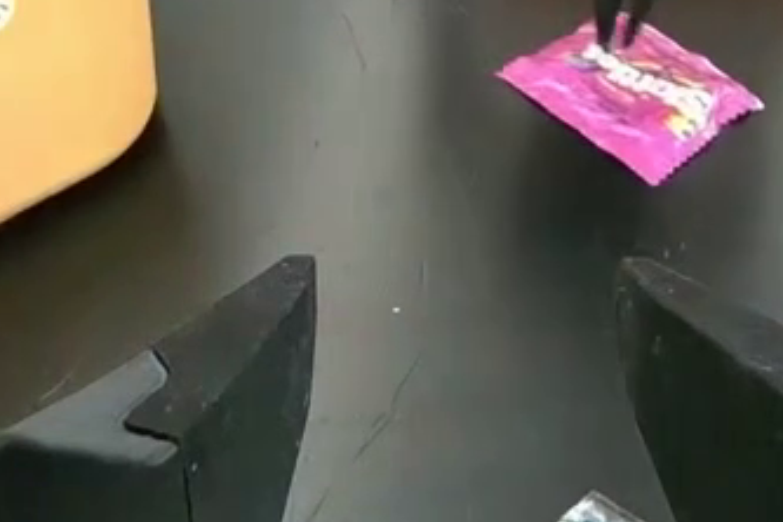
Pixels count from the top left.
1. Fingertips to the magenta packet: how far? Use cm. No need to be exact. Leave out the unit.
22
